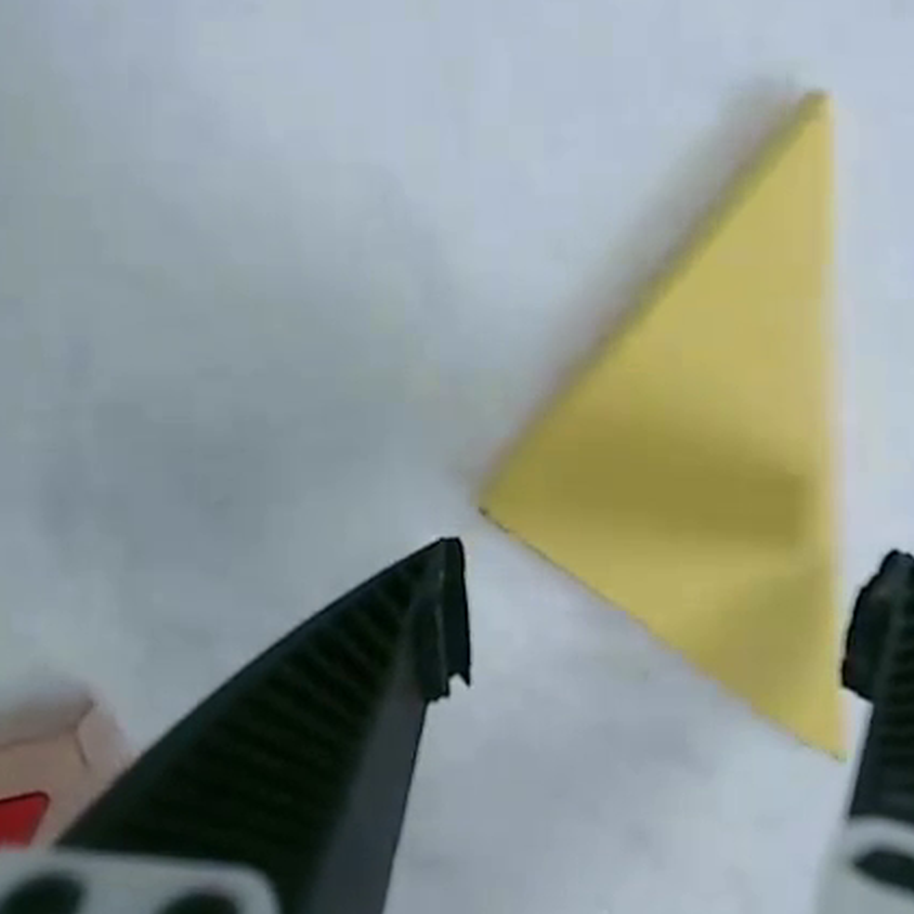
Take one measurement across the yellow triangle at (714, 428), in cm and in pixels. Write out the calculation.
True size ≈ 4.5 cm
Edge pixels: (521, 432), (837, 426)
Size in pixels = sqrt((837 - 521)^2 + (432 - 426)^2) = 316 px
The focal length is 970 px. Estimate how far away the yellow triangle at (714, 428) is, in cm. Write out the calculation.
Depth = focal length * true size / size in pixels = 970 * 4.5 / 316 = 13.8 cm
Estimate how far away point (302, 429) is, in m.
0.143
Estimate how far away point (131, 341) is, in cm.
13.9
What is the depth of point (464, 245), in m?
0.133
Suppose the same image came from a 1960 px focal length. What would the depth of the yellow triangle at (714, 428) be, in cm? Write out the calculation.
Depth = focal length * true size / size in pixels = 1960 * 4.5 / 316 = 27.9 cm
